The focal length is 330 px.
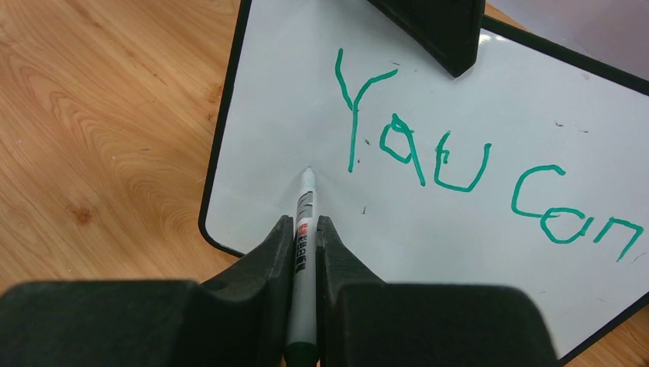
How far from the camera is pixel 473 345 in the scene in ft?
0.101

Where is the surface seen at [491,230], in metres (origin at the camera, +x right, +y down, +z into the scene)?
(0.108, 0.030, 0.216)

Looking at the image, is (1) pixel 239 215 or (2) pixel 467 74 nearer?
(2) pixel 467 74

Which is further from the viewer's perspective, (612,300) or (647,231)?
(612,300)

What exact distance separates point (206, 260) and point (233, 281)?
21.9cm

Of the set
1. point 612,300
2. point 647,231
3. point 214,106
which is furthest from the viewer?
point 214,106

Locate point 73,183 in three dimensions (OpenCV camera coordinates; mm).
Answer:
(-217, 0, 281)

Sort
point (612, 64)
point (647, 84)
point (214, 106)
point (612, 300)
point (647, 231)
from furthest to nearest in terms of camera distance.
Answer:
1. point (612, 64)
2. point (214, 106)
3. point (612, 300)
4. point (647, 231)
5. point (647, 84)

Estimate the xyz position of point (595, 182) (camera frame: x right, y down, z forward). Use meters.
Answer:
(0.153, -0.001, 0.187)

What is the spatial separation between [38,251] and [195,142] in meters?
0.150

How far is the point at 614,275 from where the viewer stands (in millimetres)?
213

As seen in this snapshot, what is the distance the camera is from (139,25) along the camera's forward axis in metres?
0.365

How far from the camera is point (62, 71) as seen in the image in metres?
0.323

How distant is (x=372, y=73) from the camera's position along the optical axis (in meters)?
0.180

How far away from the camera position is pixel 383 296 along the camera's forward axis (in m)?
0.034

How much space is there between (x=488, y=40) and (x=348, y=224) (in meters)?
0.137

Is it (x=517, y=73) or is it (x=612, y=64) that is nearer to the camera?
(x=517, y=73)

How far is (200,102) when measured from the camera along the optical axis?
13.38 inches

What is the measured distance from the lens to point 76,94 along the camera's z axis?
316mm

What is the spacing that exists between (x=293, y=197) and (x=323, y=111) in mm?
66

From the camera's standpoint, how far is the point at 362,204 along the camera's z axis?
22.5 centimetres

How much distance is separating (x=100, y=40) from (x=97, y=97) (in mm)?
76

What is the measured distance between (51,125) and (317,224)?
0.304 m
